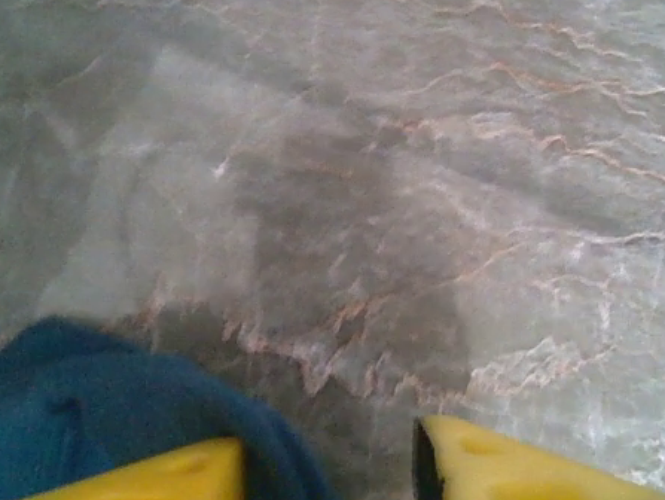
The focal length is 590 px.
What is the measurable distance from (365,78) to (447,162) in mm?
21

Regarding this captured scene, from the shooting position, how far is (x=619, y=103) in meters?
0.105

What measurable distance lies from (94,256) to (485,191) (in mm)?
72

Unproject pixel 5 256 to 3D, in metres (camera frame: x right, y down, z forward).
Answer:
(-0.059, 0.001, 0.104)

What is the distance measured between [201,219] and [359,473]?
2.18 inches

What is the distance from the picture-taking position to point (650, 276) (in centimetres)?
10.9

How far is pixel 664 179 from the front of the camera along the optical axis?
10.7 cm

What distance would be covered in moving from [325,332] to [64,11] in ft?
0.241

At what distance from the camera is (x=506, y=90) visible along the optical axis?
0.104 m

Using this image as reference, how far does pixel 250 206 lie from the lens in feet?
0.344

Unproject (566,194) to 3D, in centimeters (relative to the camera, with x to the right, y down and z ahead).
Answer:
(4.2, -1.0, 10.7)

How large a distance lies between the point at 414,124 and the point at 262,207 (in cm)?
3.1

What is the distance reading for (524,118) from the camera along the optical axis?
0.105 metres

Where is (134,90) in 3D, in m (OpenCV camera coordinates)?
(-0.035, -0.028, 0.102)

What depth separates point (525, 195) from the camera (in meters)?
0.106

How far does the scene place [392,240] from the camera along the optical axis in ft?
0.349

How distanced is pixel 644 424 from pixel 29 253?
0.388ft

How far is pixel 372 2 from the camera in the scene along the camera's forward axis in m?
0.102
